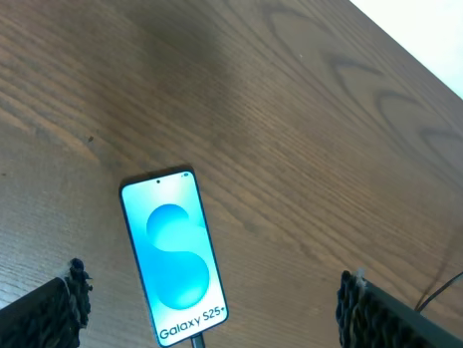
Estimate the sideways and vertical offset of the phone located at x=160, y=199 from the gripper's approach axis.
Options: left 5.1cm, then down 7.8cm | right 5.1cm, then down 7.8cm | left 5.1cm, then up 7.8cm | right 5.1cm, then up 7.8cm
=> left 5.1cm, then down 7.8cm
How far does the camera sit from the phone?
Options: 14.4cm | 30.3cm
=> 30.3cm
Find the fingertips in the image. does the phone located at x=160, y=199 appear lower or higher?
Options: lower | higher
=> higher
